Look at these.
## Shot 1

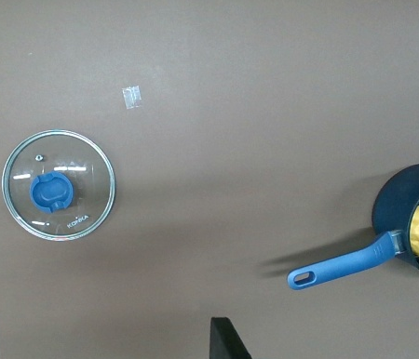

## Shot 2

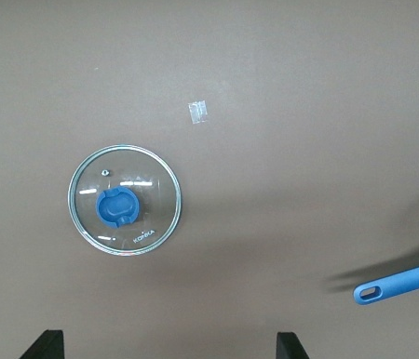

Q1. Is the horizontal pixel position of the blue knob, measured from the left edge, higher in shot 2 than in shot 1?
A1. yes

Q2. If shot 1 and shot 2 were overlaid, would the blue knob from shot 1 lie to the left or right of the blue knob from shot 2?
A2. left

